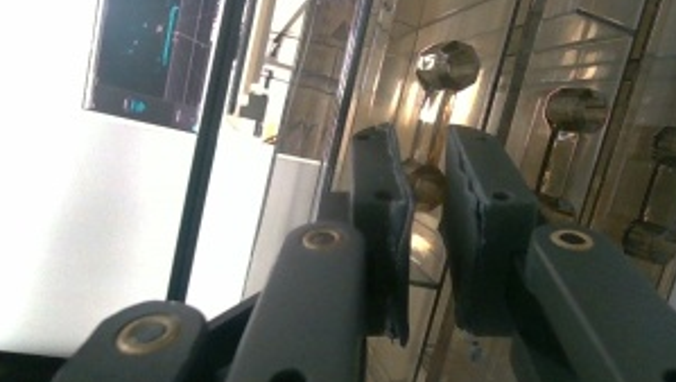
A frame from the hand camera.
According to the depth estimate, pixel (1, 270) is 108.5 centimetres from the camera.
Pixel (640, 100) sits 11.7 centimetres from the camera.
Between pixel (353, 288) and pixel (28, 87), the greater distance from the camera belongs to pixel (28, 87).
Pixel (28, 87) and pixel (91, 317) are 50.3 centimetres apart.
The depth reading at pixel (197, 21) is 110.8 centimetres.
